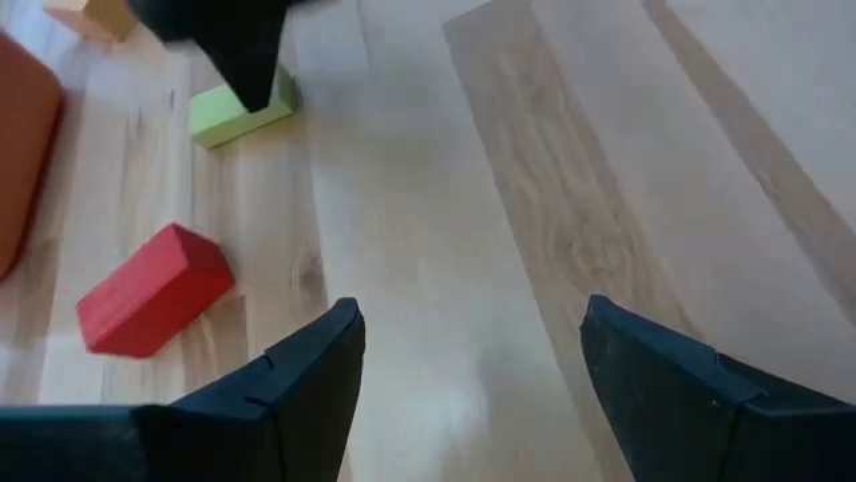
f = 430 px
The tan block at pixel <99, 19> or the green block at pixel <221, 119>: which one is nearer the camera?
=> The green block
